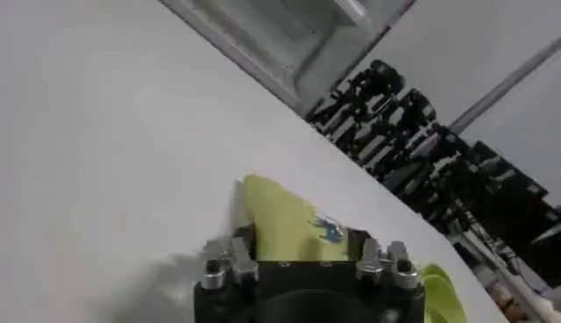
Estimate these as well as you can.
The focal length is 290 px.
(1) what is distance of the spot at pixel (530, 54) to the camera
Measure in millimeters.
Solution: 1689 millimeters.
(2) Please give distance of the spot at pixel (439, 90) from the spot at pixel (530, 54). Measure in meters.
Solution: 0.53 meters.
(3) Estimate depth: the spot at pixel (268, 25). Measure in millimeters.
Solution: 1222 millimeters.
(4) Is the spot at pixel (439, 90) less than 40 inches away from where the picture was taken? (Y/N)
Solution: N.
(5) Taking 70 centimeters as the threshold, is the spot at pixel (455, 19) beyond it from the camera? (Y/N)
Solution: Y.
